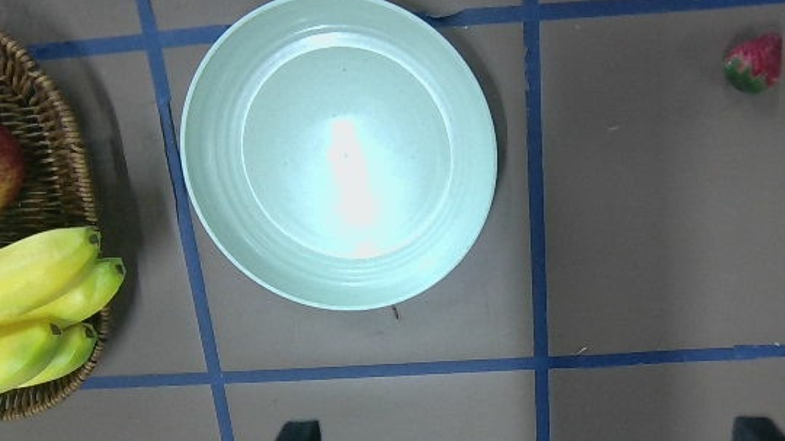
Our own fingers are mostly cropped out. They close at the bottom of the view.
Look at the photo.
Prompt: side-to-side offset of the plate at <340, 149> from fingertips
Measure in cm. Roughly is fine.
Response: 11 cm left

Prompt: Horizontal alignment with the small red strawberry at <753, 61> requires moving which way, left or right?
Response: right

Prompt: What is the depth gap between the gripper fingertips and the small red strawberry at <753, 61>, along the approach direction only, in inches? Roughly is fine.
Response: 11 in

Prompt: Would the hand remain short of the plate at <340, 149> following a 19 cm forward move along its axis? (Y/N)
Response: Y

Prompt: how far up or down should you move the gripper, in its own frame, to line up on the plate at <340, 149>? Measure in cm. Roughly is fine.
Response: 6 cm up

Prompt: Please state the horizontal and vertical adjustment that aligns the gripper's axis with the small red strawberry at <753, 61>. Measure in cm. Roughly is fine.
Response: 15 cm right, 11 cm up

